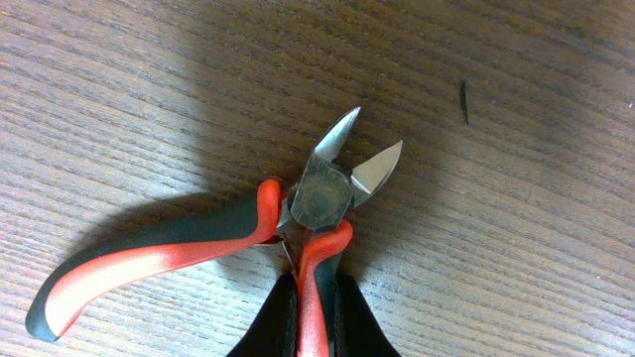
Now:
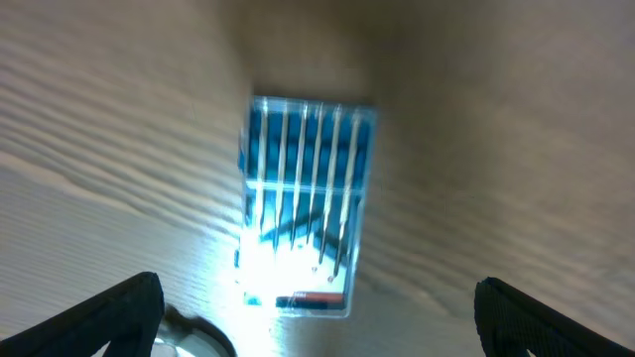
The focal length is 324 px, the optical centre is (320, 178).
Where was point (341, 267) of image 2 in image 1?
out of view
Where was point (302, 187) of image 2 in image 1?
out of view
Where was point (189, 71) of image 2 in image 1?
out of view
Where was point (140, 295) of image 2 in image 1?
on the gripper
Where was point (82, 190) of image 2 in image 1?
out of view
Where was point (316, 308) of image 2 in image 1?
out of view
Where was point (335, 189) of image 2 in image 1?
out of view
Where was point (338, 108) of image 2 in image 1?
out of view
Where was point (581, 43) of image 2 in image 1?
out of view
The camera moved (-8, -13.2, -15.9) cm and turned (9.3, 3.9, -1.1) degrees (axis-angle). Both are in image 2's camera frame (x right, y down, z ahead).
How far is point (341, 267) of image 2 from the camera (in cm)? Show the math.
In image 1: out of view, so can't triangulate
Depth ≈ 20.8 cm
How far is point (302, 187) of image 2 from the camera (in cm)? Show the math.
In image 1: out of view, so can't triangulate
Depth ≈ 19.1 cm
